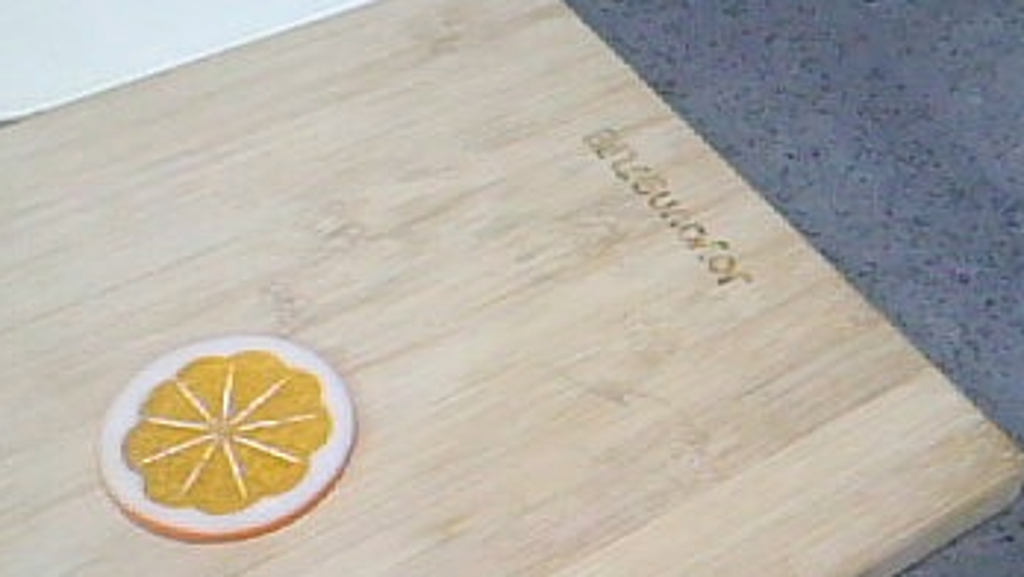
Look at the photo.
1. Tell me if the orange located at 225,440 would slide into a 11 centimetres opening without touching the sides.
yes
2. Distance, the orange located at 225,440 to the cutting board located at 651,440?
Somewhere around 9.9 centimetres.
